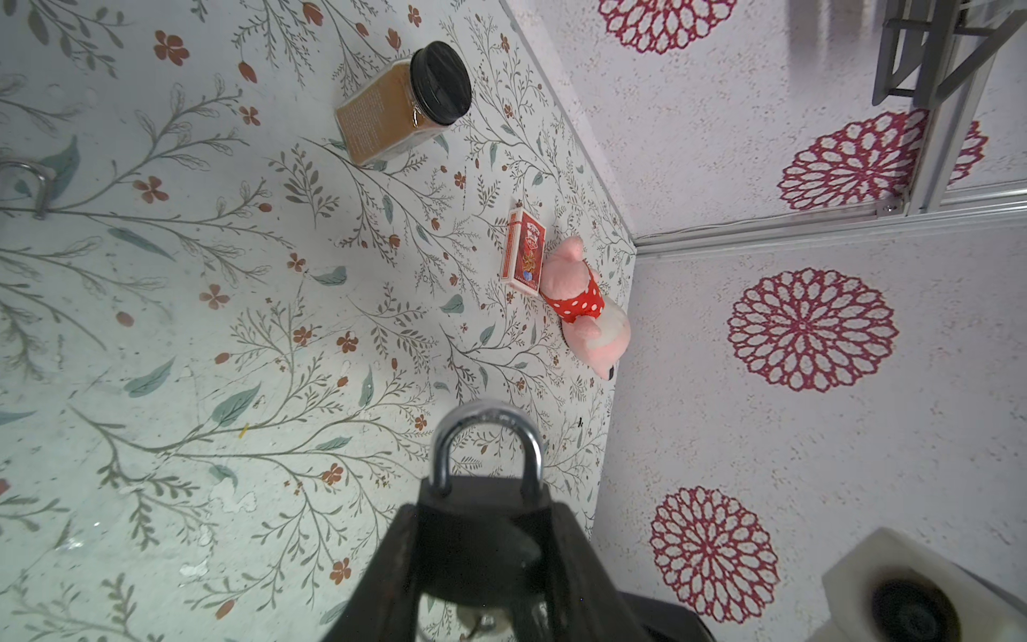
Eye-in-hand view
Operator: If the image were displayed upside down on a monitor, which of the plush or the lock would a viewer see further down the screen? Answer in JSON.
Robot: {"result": "the plush"}
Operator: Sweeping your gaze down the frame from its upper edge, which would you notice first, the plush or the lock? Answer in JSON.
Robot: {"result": "the plush"}
